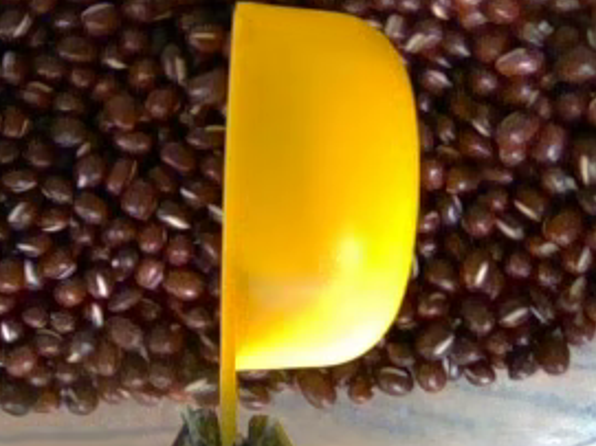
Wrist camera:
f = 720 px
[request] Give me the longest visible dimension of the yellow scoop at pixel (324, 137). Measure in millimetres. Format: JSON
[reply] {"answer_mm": 58}
